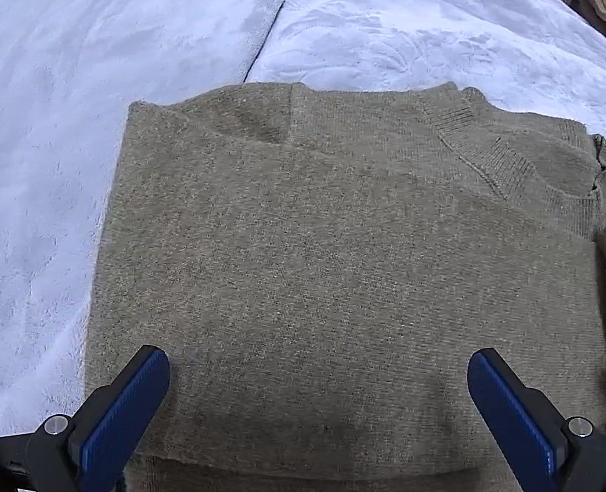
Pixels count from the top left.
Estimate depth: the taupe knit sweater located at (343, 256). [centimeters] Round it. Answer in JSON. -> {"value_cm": 14}
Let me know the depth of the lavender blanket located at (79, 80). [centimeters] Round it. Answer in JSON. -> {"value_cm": 18}
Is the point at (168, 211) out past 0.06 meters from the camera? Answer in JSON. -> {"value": true}
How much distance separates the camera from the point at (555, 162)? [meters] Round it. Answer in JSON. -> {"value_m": 0.18}
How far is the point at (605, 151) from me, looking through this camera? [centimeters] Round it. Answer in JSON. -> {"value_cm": 19}
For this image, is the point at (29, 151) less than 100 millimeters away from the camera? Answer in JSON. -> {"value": false}
